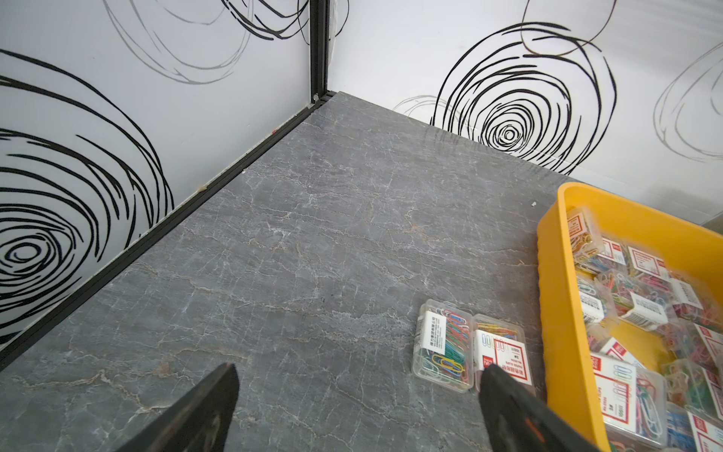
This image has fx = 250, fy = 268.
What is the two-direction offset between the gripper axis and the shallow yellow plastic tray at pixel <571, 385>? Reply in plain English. The gripper should go 171 millimetres right and 110 millimetres down.
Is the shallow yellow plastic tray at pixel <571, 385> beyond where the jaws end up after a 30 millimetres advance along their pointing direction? Yes
